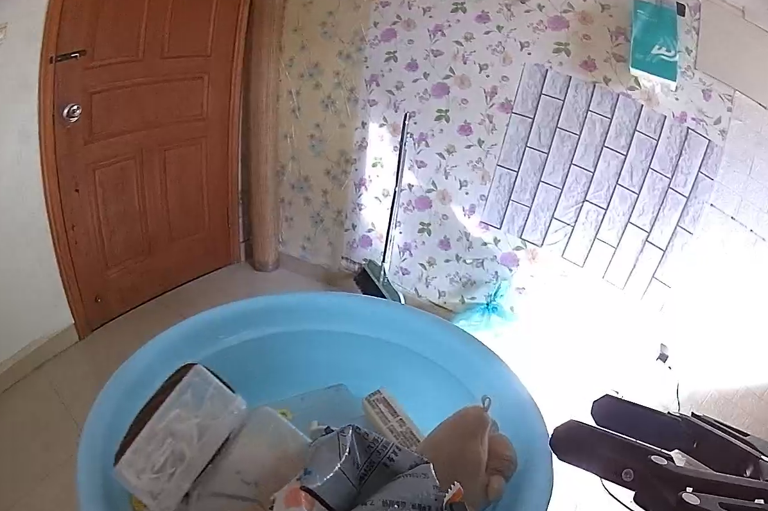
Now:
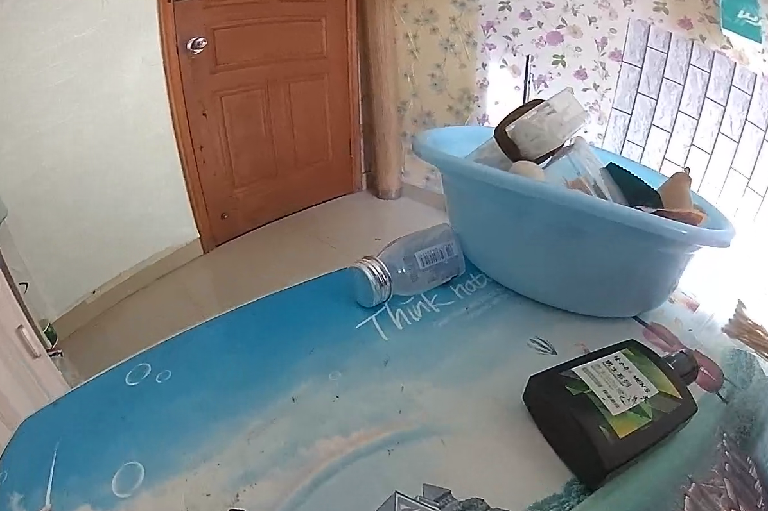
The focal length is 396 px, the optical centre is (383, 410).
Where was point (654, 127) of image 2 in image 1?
[543, 183]
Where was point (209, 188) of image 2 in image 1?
[82, 270]
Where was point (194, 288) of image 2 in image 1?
[67, 383]
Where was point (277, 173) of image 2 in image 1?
[150, 250]
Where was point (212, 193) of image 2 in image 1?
[85, 276]
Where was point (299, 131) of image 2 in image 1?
[174, 202]
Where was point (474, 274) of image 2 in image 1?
out of view
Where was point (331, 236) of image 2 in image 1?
hidden
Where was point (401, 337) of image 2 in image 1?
out of view
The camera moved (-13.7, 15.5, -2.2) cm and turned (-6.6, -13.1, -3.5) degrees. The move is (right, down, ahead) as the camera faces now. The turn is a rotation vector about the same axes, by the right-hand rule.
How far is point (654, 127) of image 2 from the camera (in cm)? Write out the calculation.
In image 1: (543, 183)
Lens distortion: too large to triangulate
Depth by eye ≈ 78.6 cm
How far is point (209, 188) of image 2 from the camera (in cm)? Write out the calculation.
In image 1: (82, 270)
Lens distortion: too large to triangulate
Depth by eye ≈ 126.3 cm
